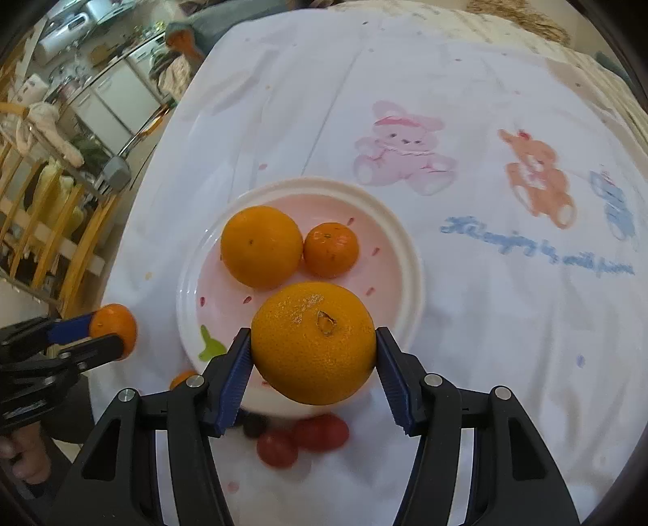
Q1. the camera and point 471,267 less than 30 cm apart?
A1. Yes.

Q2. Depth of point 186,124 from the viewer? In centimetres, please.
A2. Its depth is about 29.3 cm.

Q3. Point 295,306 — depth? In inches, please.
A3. Roughly 4.2 in.

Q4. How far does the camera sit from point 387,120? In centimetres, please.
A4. Point 387,120 sits about 25.3 cm away.

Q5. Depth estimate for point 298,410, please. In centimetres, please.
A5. I'd estimate 14.3 cm.

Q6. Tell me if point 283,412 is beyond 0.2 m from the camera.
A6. No.

